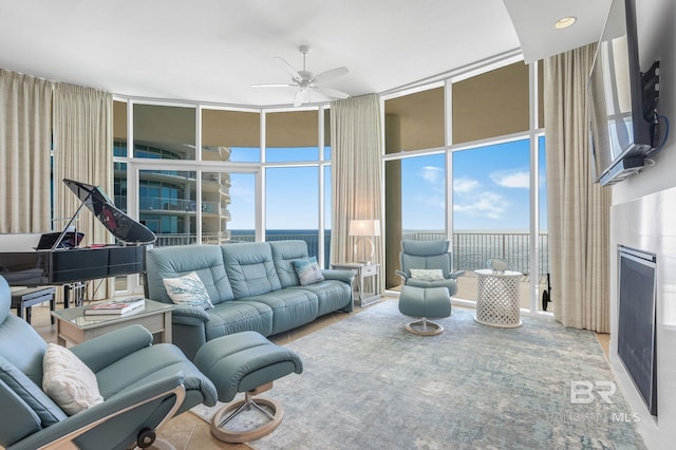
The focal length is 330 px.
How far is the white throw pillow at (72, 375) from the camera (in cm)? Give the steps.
Edge pixels: (45, 350), (101, 403)
True size ≈ 29.3 cm
Apparent size = sqrt((101 - 45)^2 + (403 - 350)^2) = 77 px
Depth = focal length * true size / apparent size = 330 * 29.3 / 77 = 125.6 cm
